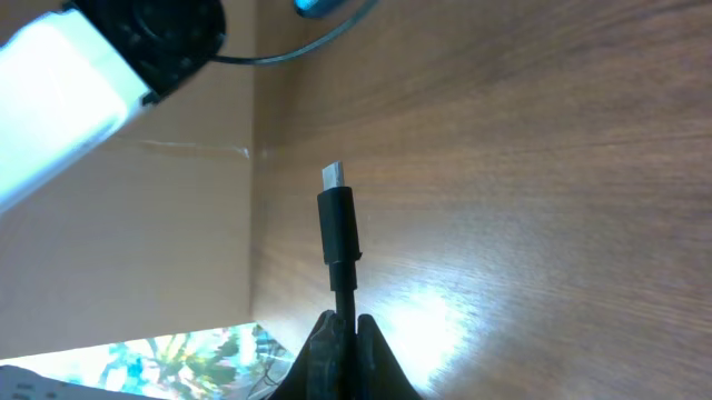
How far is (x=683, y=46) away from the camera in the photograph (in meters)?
0.199

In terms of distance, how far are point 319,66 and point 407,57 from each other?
217 millimetres

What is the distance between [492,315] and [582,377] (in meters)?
0.074

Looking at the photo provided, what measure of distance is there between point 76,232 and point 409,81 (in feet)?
2.264

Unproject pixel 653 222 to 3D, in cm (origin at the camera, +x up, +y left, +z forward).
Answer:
(-1.4, -17.5, 20.8)

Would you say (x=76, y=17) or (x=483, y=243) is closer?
(x=76, y=17)

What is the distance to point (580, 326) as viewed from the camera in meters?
0.241

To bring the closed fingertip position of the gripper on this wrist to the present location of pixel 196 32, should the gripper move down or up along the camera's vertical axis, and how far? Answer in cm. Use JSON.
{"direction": "up", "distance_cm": 12.6}

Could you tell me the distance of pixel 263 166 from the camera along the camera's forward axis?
2.597 feet

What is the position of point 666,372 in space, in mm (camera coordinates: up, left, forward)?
(-98, -177, 202)

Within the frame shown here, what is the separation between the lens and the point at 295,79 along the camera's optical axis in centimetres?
65.3

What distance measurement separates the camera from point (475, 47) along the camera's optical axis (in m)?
0.318

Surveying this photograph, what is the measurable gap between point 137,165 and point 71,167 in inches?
4.31

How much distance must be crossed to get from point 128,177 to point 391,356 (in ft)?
2.665

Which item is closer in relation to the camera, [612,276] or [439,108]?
[612,276]

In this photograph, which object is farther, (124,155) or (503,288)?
(124,155)

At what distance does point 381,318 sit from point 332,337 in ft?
1.214

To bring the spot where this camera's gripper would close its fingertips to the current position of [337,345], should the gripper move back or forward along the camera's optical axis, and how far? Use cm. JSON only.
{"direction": "back", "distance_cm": 2.1}

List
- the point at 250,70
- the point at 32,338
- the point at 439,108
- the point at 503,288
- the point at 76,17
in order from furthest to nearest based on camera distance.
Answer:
the point at 250,70 > the point at 32,338 > the point at 439,108 > the point at 503,288 > the point at 76,17

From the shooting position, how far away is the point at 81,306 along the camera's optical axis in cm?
69.0

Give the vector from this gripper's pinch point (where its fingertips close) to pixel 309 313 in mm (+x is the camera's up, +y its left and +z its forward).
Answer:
(-152, 69, 489)

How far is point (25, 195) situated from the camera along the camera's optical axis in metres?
0.186

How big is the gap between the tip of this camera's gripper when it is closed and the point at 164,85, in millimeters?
170

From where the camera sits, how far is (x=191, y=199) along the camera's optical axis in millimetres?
791

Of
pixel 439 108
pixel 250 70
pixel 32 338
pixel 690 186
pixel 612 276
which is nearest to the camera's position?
pixel 690 186

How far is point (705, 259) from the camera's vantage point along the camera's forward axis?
19.0 cm

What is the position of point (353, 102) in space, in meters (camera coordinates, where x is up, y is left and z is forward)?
(0.130, -0.001, 0.487)
